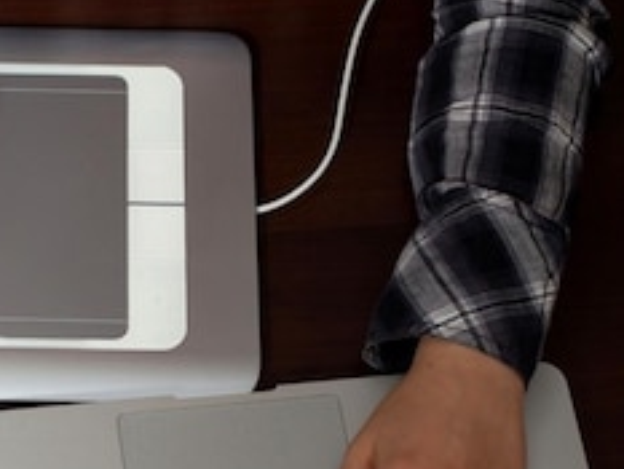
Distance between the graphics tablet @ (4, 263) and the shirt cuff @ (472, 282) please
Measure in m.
about 0.22 metres

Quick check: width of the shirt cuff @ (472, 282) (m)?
about 0.11 metres

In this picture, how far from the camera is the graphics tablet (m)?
about 1.32 metres

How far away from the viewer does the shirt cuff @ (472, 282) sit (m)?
about 1.32 metres

